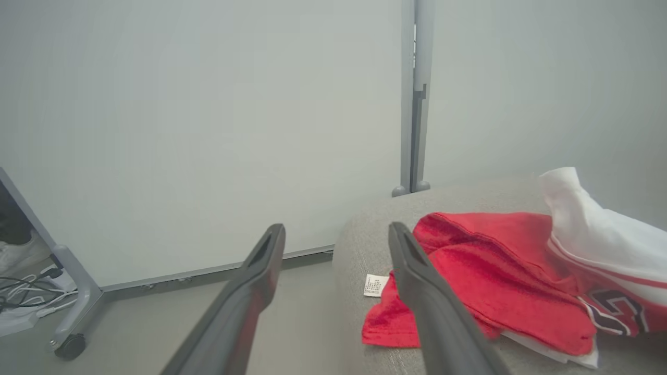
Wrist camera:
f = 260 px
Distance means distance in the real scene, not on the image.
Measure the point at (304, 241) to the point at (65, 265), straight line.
681 millimeters or so.
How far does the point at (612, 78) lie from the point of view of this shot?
The depth is 674 millimeters.
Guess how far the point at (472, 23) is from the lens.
Looks like 578 millimeters.
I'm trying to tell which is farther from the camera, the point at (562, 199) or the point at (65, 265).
The point at (65, 265) is farther.
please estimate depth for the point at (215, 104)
About 578 millimeters from the camera.
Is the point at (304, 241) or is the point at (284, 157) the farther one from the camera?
The point at (304, 241), it's more distant.
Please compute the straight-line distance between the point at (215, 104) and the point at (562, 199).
632 millimeters
